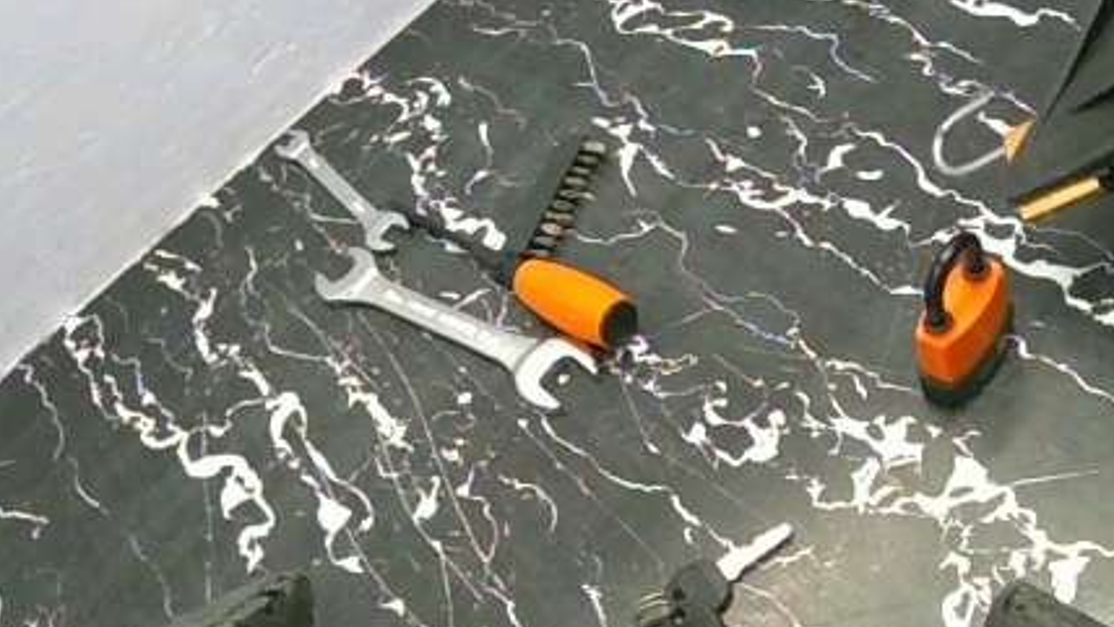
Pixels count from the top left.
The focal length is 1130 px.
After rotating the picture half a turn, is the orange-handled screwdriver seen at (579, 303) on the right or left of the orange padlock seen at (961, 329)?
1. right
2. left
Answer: 1. right
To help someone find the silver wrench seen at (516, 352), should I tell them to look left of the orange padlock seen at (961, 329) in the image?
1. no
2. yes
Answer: 2. yes
